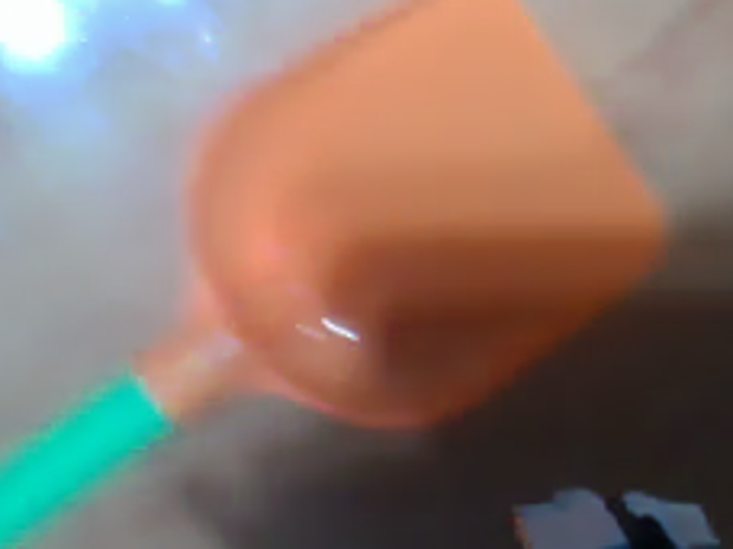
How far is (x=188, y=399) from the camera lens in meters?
0.377

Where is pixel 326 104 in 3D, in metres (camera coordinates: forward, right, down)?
(0.372, -0.010, -0.044)

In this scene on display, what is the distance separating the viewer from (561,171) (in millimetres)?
375

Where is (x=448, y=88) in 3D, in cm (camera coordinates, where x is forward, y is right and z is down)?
(37.2, 2.1, -4.8)

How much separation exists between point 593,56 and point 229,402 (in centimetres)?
13.1

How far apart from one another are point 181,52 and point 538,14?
3.66 inches

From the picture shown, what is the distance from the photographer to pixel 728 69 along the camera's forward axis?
0.383m

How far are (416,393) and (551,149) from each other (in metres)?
0.073

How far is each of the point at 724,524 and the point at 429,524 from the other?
0.261 ft

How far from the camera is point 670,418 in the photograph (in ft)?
1.279

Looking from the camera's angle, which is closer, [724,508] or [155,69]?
[155,69]

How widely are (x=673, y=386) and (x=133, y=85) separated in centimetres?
16.3

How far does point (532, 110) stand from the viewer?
0.372 metres

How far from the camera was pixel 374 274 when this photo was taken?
1.237 ft

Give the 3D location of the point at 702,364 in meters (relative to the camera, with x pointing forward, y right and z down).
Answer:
(0.389, 0.089, 0.024)

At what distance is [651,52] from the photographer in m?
0.381

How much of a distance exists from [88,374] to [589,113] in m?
0.145

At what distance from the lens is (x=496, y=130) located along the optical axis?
373 mm

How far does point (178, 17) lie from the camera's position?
1.208 ft
